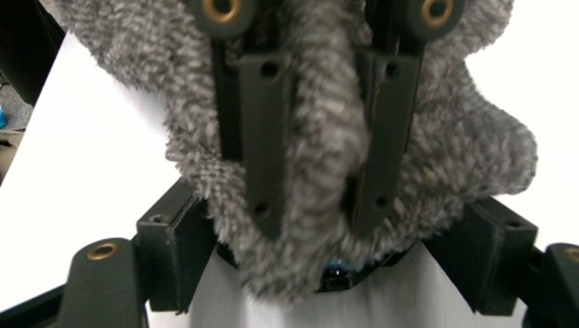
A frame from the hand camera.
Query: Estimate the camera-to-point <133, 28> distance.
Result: 3.0 inches.
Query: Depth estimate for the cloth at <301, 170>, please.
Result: 1.9 inches.
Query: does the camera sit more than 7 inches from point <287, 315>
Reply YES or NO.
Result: NO.
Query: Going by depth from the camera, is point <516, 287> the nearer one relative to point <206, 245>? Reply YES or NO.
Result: YES.
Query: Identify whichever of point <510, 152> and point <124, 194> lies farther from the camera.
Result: Point <124, 194>.
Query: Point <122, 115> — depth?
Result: 5.1 inches.
